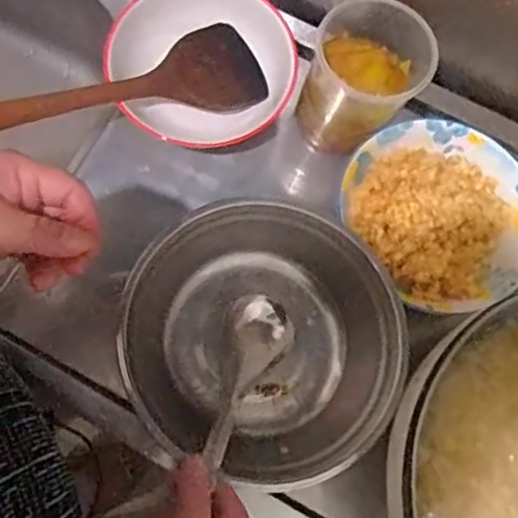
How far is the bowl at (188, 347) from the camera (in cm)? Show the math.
Edge pixels: (264, 200), (264, 489)
True size ≈ 24.8 cm
Apparent size = 489 - 200 = 289 px
Focal length ≈ 640 px
Distance from the camera = focal length * true size / apparent size = 640 * 24.8 / 289 = 54.9 cm
